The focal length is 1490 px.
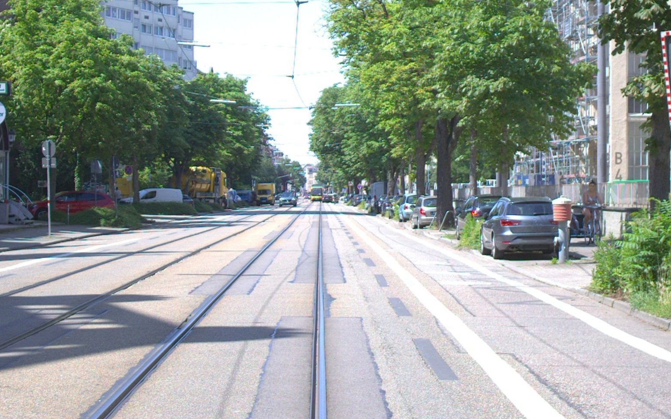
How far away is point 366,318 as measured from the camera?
57.2 feet

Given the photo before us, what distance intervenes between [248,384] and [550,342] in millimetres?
4706

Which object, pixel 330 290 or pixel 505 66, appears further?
pixel 505 66

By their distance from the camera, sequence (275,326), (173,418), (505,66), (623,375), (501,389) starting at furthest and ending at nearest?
(505,66)
(275,326)
(623,375)
(501,389)
(173,418)

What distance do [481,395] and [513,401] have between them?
1.03 feet

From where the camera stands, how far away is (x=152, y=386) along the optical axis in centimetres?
1157

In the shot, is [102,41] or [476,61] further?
[102,41]

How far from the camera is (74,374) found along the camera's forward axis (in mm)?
12021

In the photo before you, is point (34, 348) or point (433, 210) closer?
point (34, 348)

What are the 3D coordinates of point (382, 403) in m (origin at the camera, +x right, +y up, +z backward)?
(0.33, -1.37, -10.54)

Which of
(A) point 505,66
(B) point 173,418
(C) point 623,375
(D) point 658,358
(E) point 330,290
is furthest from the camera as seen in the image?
(A) point 505,66

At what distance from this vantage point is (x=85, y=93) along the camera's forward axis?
66095mm

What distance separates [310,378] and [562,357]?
2.89 metres

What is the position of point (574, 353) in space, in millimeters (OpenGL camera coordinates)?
(2292, -1368, -14229)

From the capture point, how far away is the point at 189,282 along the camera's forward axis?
23413 mm

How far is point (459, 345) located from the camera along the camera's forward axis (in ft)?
48.3

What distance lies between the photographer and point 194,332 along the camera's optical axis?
1566 centimetres

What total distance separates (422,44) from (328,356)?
35.9 meters

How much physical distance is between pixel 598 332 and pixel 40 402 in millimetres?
7862

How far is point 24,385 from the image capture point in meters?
11.3

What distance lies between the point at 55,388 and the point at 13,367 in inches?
57.8

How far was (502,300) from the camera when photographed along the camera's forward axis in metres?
20.5

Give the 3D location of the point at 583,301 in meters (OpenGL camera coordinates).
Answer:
(3.49, -1.29, -20.92)
